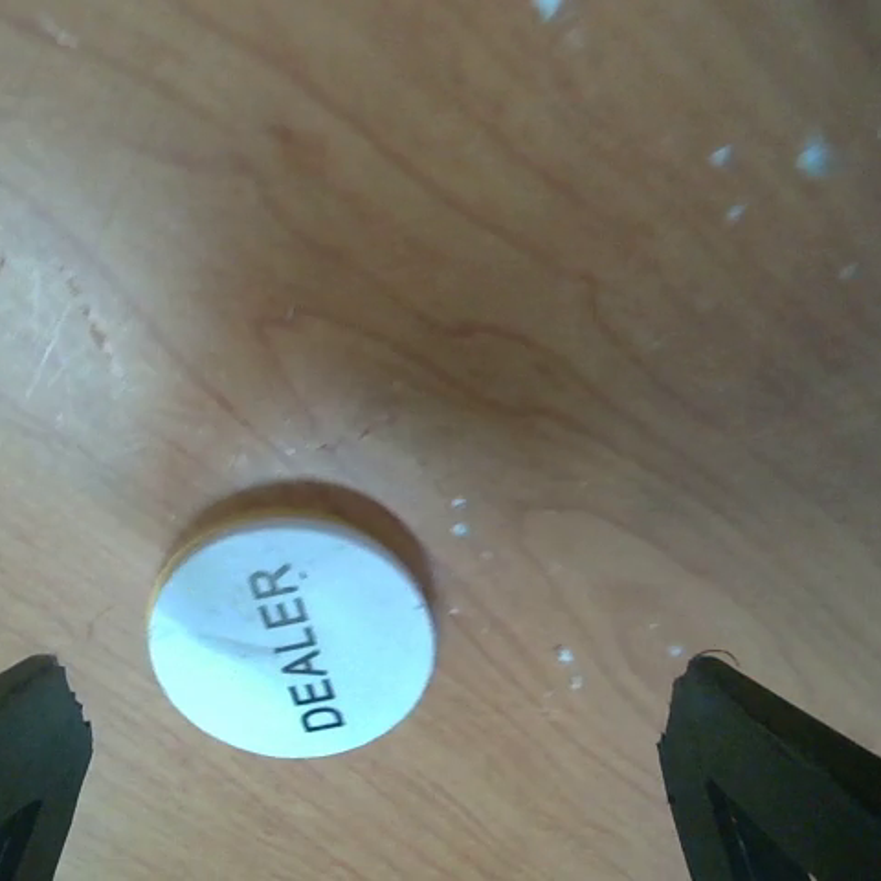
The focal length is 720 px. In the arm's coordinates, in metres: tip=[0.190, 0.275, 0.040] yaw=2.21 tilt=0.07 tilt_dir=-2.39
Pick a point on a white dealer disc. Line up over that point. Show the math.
White dealer disc: at (292, 628)
Where the gripper would land: (374, 597)
Offset right in the picture ≈ -0.013 m
Offset up in the picture ≈ -0.005 m
Picture right, in the arm's axes = (cos(yaw), sin(yaw)) = (cos(2.21), sin(2.21)) = (-0.597, 0.803)
Picture up, in the arm's axes = (-sin(yaw), cos(yaw)) = (-0.803, -0.597)
Move = offset right · picture right + offset up · picture up = -0.013 · (-0.597, 0.803) + (-0.005) · (-0.803, -0.597) = (0.012, -0.007) m
Goal = tip + move = (0.190, 0.275) + (0.012, -0.007) = (0.202, 0.268) m
Distance to move = √(0.012² + (-0.007)²) = 0.014 m
Lined up before moving (within 0.02 m)? 0.014 < 0.02, so yes
